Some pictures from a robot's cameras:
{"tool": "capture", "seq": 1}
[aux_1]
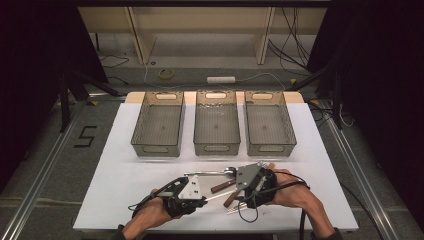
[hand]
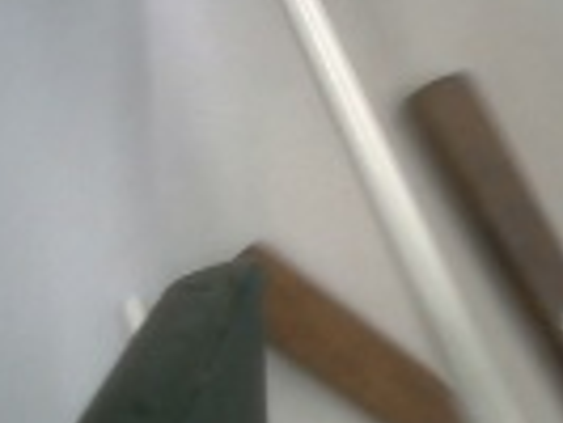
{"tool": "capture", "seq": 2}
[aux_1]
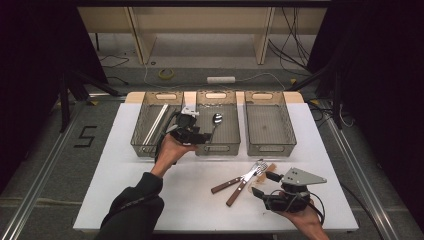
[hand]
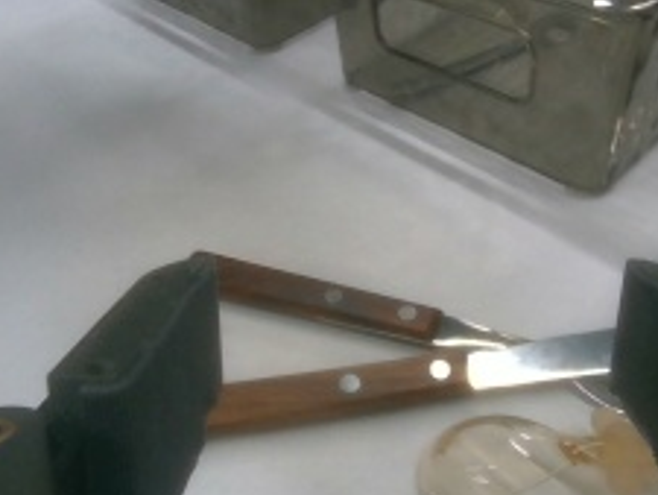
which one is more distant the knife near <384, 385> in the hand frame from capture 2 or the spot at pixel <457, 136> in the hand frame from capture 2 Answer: The spot at pixel <457, 136> in the hand frame from capture 2
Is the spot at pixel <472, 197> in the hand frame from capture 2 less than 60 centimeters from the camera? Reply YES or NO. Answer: YES
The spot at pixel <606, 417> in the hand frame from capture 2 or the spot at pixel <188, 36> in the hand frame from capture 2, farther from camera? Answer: The spot at pixel <188, 36> in the hand frame from capture 2
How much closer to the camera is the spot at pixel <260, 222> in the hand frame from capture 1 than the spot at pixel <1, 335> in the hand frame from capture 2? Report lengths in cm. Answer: 4.1 centimeters
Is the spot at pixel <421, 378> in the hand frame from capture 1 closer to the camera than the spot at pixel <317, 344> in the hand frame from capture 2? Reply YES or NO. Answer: YES
